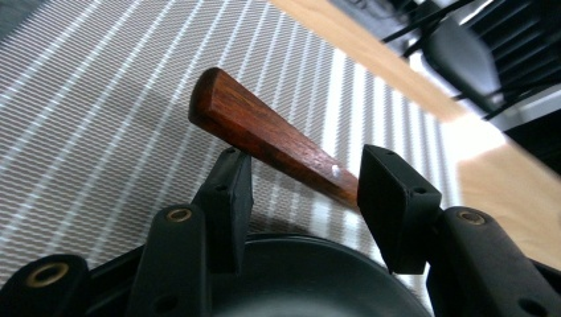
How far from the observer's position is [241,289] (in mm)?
98

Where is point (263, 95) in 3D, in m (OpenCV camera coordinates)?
(-0.010, -0.038, 0.174)

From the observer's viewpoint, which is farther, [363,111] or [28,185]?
[363,111]

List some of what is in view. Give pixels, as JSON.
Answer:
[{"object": "wooden handle", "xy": [265, 136]}]

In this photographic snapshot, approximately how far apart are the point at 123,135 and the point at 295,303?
103mm

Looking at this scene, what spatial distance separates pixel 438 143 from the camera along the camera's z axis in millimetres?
265

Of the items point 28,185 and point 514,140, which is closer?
point 28,185

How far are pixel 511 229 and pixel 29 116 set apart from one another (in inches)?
14.54

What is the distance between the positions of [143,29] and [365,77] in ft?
0.564

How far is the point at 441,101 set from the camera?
1.002 ft

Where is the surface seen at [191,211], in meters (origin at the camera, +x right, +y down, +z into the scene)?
(-0.022, 0.013, 0.070)

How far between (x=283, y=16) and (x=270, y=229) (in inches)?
6.33

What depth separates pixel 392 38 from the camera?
1.054m

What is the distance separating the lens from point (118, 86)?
13.0 cm

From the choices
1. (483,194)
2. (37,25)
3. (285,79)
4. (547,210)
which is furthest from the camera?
(547,210)

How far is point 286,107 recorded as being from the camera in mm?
180

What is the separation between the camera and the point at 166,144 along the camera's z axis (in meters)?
0.131

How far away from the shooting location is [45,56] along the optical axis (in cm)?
11.9
